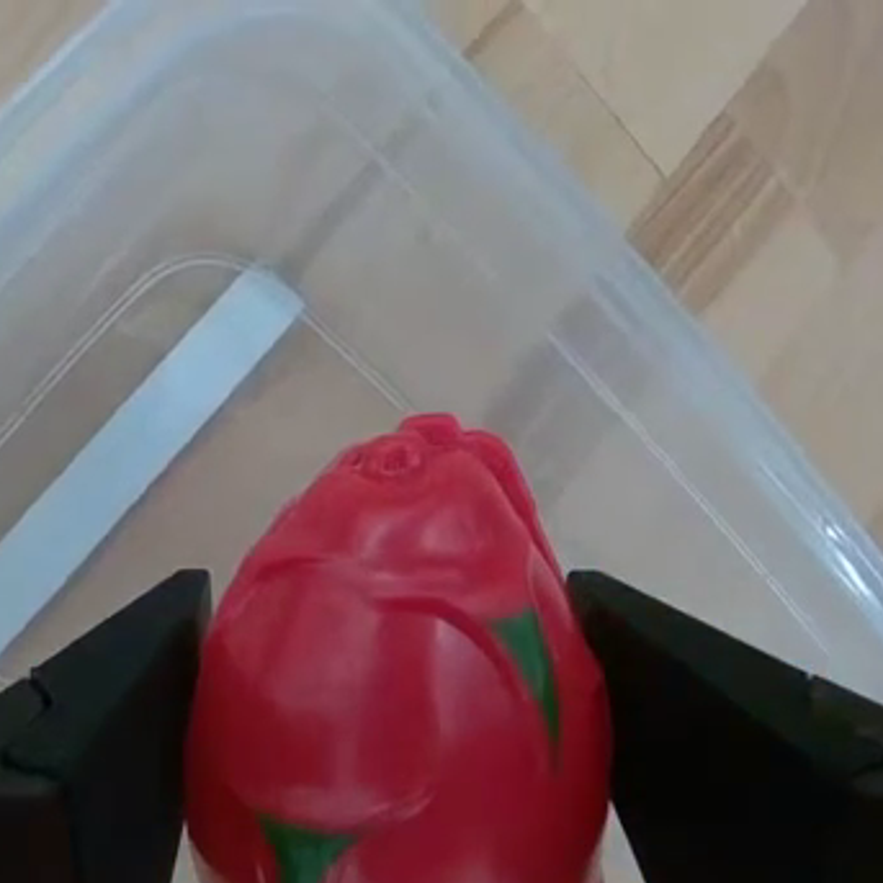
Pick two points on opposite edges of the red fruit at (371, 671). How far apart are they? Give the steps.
Physical span: about 4.2 cm
Endpoints: (202, 671), (598, 671)
Apparent span = 598 - 202 = 396 px
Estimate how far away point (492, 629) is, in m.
0.081
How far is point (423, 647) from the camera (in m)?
0.079
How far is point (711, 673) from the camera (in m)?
0.075
